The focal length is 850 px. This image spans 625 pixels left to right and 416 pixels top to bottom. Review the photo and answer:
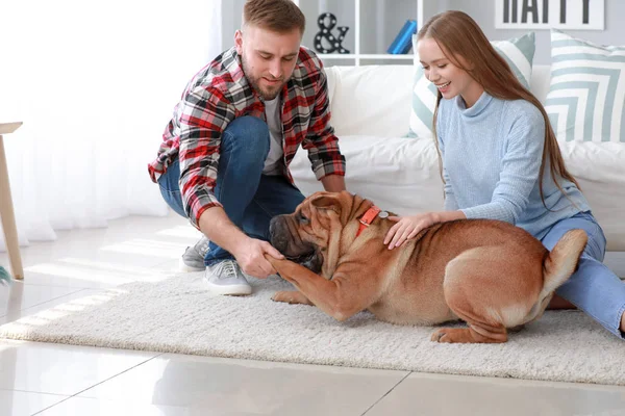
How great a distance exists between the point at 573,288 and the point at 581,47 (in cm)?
146

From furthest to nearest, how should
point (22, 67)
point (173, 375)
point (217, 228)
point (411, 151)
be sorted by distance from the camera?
1. point (22, 67)
2. point (411, 151)
3. point (217, 228)
4. point (173, 375)

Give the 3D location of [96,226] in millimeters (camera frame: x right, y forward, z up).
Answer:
(-1007, 3949, -85)

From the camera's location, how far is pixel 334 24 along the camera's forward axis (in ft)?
16.1

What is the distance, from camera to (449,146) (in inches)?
94.1

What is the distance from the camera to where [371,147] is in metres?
2.98

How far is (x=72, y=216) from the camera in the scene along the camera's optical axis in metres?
3.88

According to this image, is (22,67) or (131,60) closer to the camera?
(22,67)

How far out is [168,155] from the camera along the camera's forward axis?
2615 mm

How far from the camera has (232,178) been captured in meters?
2.53

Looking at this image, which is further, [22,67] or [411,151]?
[22,67]

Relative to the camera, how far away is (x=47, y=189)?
3.75m

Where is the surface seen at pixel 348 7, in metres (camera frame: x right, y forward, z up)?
(0.22, 5.07, 1.20)

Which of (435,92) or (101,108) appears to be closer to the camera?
(435,92)

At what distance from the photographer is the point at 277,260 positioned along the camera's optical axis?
2.07 metres

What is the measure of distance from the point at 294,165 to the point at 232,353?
1.13 metres

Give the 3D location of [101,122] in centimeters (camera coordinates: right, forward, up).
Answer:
(-102, 412, 42)

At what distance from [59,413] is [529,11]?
4.08m

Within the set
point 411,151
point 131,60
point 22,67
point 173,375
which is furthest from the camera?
point 131,60

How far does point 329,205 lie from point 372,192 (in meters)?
0.84

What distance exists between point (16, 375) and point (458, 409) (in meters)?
0.95

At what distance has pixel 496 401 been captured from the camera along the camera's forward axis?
1636 mm

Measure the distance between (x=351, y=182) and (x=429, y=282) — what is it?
931 millimetres
